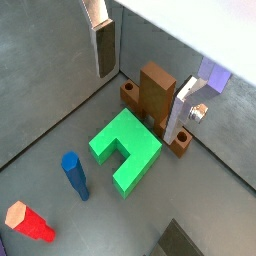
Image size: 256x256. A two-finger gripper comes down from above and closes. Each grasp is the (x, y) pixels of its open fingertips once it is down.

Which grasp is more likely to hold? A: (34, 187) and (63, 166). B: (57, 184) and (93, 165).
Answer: B

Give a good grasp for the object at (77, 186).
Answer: [[61, 185], [88, 163]]

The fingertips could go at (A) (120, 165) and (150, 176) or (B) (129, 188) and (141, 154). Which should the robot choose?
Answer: A

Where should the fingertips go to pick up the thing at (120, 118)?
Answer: [[121, 162], [163, 153]]

